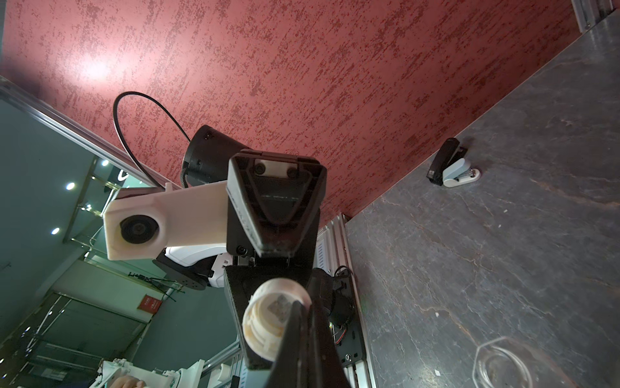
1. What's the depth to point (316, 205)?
Approx. 13.3 cm.
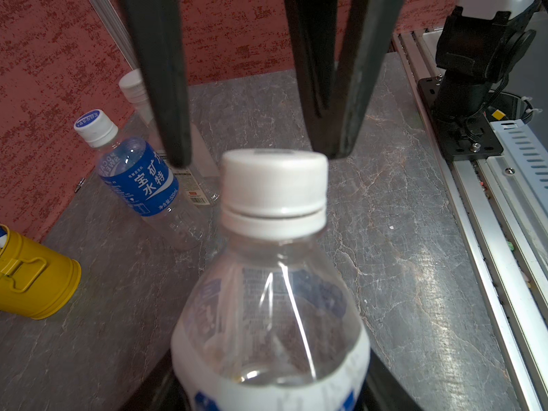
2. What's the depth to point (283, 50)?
Approx. 64.9 cm.
